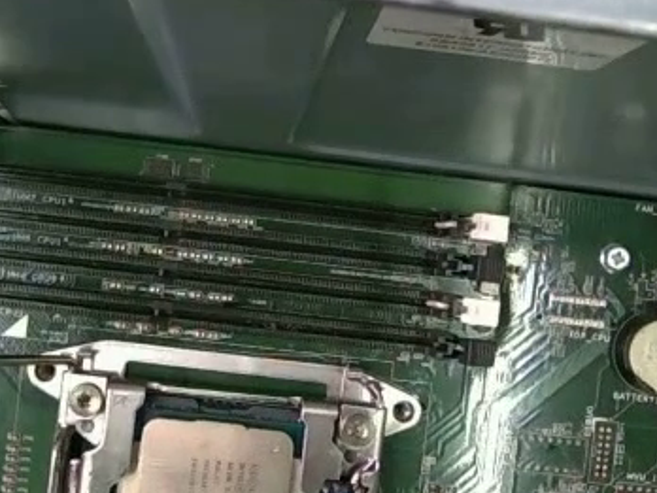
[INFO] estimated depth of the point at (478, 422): 0.205 m
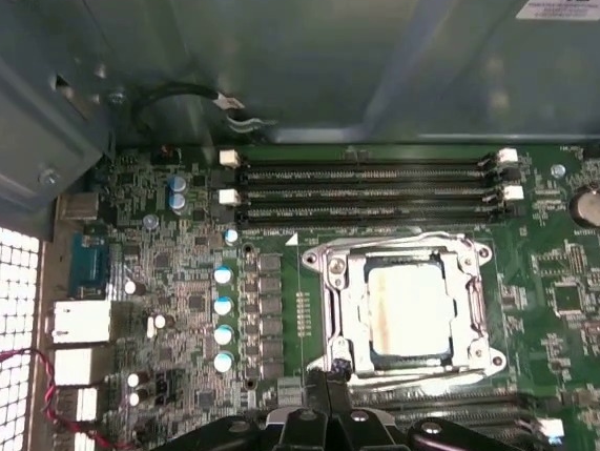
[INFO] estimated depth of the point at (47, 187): 0.152 m
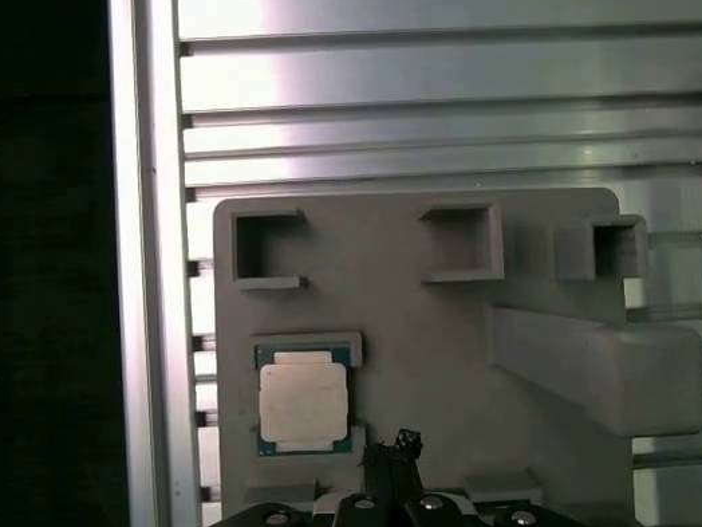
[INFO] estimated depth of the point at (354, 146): 0.289 m
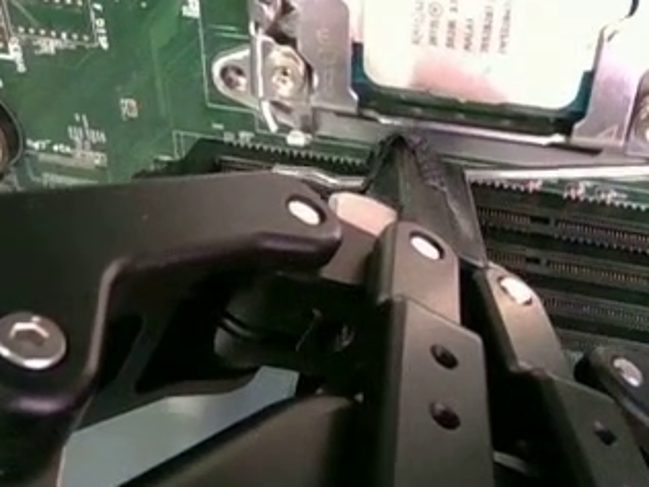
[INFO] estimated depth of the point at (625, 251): 0.164 m
